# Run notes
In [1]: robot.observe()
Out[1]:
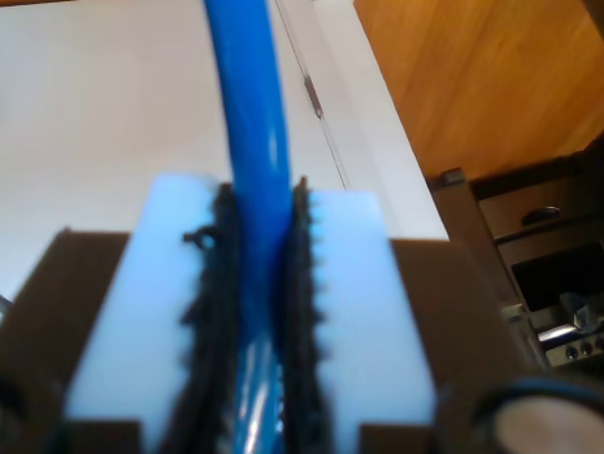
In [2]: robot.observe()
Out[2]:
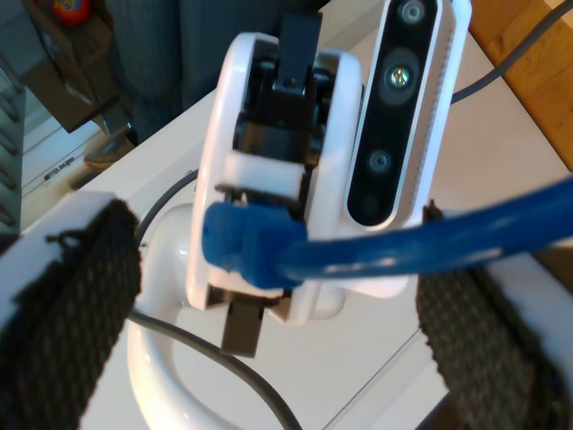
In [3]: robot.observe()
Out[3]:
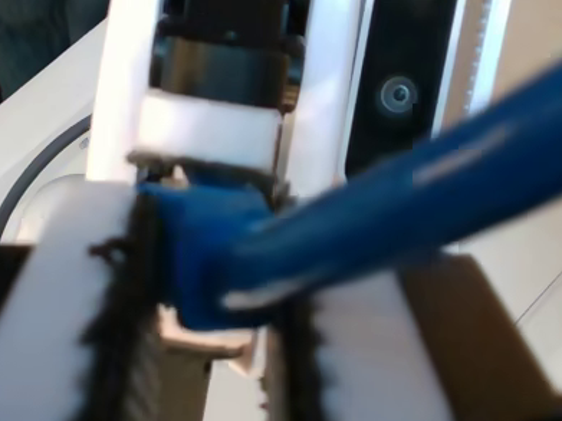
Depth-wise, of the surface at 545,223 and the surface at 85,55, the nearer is the surface at 85,55.
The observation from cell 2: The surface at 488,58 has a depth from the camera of 6 feet.
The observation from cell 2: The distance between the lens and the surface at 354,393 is 6 feet.
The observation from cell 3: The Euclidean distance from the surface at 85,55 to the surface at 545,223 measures 3 feet.
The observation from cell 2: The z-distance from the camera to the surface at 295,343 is 5 feet.
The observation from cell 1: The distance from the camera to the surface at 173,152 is 6 feet.
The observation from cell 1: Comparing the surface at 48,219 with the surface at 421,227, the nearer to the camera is the surface at 48,219.
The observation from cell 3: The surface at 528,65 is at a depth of 6 feet.
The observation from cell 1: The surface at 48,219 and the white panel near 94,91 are 1 foot apart.
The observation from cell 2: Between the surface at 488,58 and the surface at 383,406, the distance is 4 feet.
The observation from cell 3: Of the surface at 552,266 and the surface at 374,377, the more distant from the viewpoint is the surface at 552,266.
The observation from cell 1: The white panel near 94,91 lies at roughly 6 feet from the camera.
